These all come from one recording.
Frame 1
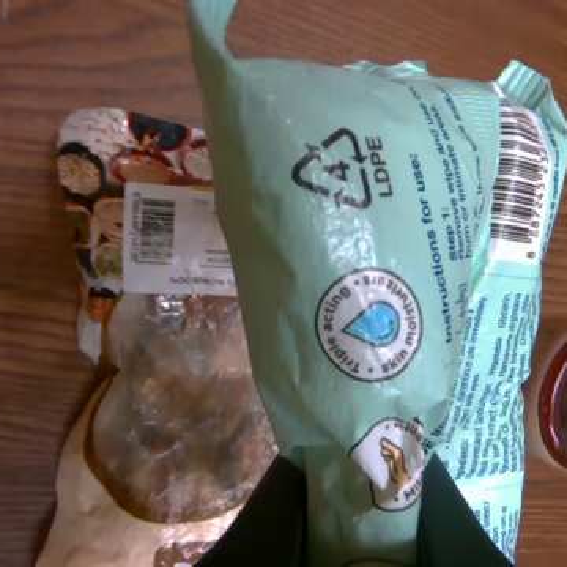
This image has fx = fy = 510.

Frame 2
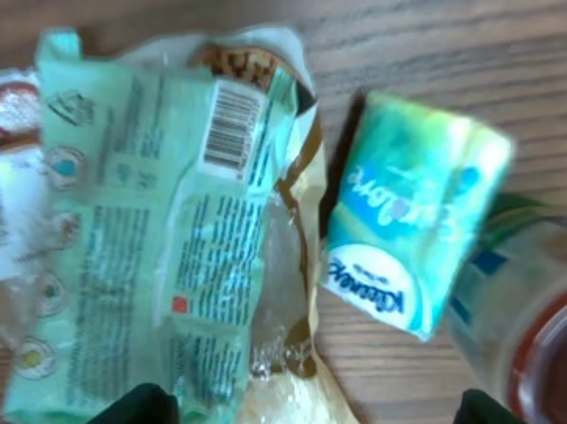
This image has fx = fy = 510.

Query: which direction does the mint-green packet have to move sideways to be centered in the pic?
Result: right
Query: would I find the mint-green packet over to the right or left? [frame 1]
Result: right
